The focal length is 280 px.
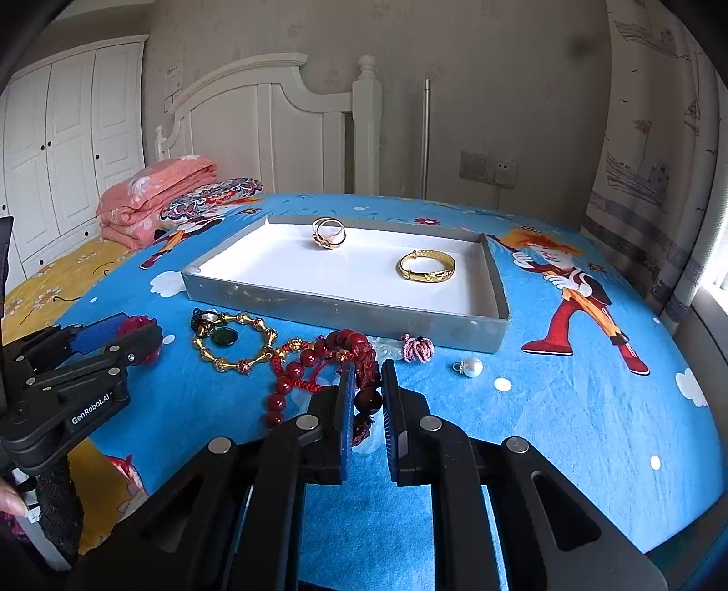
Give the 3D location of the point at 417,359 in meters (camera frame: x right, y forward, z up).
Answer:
(0.034, 0.182, -0.039)

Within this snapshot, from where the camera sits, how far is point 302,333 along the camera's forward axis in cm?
21.4

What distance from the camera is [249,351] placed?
7.69 inches

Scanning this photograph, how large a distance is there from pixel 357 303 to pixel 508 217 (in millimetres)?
445

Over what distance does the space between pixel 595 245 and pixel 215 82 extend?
1.52 m

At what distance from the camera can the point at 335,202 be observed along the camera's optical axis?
520mm

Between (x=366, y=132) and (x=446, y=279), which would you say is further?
(x=366, y=132)

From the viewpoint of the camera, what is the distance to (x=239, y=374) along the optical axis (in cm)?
17.6

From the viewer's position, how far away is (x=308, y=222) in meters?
0.35

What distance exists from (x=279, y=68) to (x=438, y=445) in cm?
117.9

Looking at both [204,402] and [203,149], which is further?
[203,149]

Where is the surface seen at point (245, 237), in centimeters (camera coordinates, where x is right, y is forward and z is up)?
(-15.4, 32.6, 8.0)

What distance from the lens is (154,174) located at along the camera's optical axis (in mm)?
830

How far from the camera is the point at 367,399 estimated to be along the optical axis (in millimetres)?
107

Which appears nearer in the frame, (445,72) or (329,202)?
(329,202)

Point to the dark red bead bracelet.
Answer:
[351,346]

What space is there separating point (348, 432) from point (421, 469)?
0.95 inches

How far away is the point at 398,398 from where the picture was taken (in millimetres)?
89
